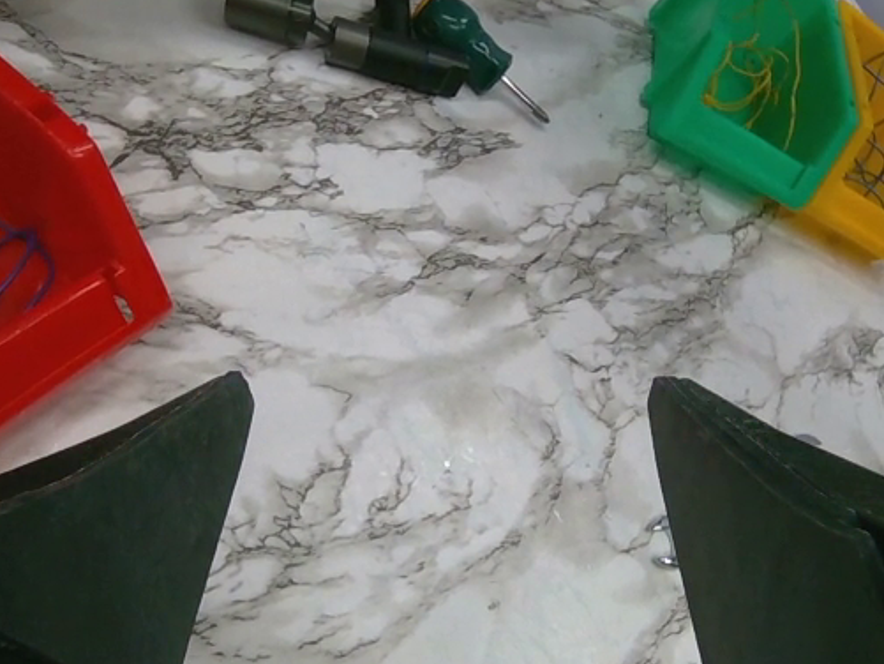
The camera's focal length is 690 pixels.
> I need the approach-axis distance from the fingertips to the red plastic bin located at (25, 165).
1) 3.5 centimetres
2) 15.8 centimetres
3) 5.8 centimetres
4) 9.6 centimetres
4
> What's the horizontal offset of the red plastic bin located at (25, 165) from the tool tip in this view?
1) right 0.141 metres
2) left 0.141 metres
2
